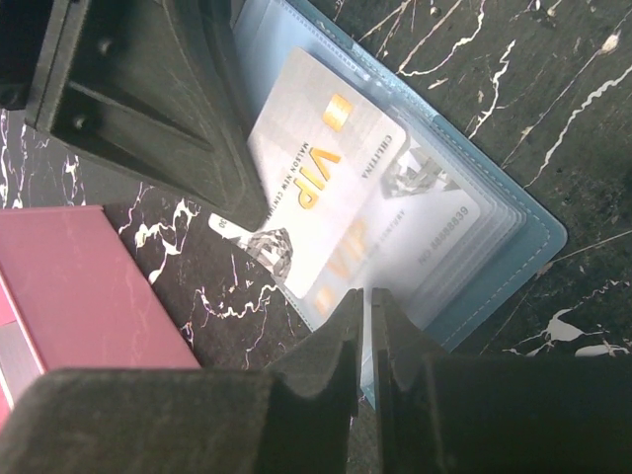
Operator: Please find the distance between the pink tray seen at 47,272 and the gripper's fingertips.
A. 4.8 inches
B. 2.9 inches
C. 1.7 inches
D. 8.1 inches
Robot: D
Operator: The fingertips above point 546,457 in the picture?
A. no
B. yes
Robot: B
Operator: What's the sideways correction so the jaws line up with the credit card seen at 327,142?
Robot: left by 0.3 inches
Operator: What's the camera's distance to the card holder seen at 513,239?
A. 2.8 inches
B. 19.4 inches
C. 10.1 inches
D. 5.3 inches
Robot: D
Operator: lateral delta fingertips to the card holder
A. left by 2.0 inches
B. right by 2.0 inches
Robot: B
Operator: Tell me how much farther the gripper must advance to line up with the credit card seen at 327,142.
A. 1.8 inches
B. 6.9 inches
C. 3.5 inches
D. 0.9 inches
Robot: A
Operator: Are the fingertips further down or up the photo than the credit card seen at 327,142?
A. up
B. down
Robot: B
